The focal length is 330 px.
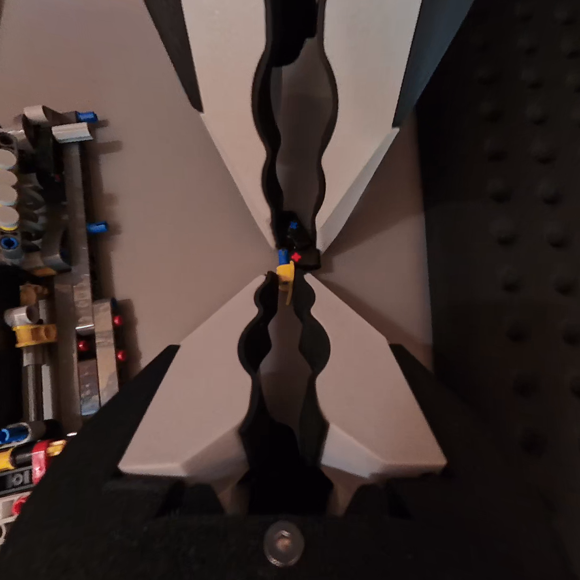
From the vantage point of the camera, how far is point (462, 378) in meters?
0.134

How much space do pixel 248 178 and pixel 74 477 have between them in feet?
0.355

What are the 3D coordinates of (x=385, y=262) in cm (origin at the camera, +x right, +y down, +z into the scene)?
(4.8, -1.2, 16.5)

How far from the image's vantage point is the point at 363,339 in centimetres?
9.8

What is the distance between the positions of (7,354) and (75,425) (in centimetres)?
3.7

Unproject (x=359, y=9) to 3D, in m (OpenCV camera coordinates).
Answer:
(0.019, -0.074, 0.094)

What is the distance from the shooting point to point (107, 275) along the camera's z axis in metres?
0.159

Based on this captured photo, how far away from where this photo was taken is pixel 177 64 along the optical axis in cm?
11.0

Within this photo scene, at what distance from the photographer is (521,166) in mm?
159

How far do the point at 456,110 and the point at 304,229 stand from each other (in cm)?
9.9

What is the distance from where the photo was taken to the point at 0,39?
19.9 centimetres

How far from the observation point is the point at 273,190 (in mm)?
138

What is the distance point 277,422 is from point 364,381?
0.073 metres

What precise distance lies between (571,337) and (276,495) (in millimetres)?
140

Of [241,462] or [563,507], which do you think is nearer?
[241,462]

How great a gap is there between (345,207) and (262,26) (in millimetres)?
63

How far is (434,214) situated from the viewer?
16.3 cm

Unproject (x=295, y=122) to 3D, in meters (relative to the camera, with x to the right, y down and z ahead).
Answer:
(0.004, -0.090, 0.188)

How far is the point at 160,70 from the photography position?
19.5cm
